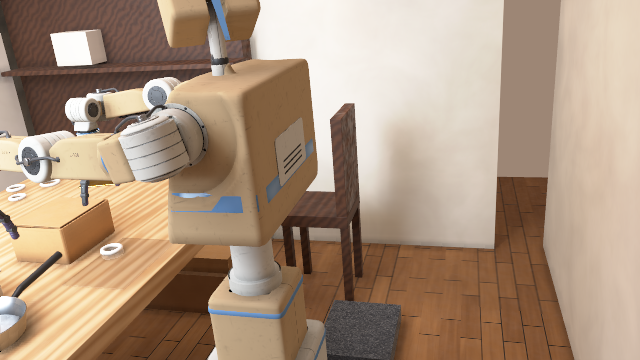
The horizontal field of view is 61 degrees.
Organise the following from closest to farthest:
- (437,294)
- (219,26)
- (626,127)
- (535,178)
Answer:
(219,26) < (626,127) < (437,294) < (535,178)

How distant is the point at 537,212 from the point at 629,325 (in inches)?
84.14

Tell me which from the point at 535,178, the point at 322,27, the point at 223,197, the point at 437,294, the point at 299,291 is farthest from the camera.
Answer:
the point at 535,178

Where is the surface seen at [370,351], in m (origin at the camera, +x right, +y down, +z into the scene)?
(0.207, 0.704, 2.217)

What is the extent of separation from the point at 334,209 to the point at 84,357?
1.512m

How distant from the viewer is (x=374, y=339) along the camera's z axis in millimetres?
2289

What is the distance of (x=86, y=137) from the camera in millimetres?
957

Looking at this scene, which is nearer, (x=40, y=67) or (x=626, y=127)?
(x=626, y=127)

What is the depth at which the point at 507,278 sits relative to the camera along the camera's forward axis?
2809 millimetres

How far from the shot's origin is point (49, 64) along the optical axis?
327.0 centimetres

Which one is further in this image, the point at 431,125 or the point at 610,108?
the point at 431,125

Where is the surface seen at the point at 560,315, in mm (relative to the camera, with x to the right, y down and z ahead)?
(1105, 623, 2479)

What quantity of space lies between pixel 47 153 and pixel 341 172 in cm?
156.2

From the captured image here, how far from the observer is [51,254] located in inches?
64.75

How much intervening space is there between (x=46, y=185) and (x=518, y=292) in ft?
7.440

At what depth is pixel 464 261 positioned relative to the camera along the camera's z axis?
9.868 ft

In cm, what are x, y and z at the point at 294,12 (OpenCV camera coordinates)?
(-13.8, -90.8, 292.4)

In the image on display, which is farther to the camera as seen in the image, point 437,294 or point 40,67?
point 40,67

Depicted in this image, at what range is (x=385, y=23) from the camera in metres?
2.827

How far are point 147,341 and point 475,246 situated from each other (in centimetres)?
185.5

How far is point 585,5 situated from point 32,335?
7.144 feet

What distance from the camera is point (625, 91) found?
155.9 centimetres

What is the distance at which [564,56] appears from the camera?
8.302ft
